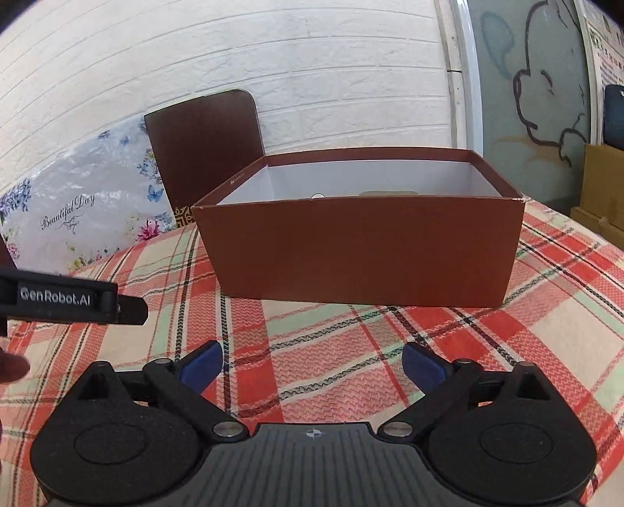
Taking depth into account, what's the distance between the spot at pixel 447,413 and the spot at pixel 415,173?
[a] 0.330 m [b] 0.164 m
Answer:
[a] 0.330 m
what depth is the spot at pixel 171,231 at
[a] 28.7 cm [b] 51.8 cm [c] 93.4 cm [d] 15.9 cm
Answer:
[b] 51.8 cm
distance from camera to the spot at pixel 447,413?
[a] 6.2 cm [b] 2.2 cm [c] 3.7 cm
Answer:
[a] 6.2 cm
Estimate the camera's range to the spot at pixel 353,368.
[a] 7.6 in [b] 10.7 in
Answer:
[a] 7.6 in
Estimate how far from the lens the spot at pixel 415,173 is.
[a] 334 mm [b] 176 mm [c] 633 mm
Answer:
[a] 334 mm
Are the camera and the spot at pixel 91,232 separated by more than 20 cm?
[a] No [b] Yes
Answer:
[b] Yes
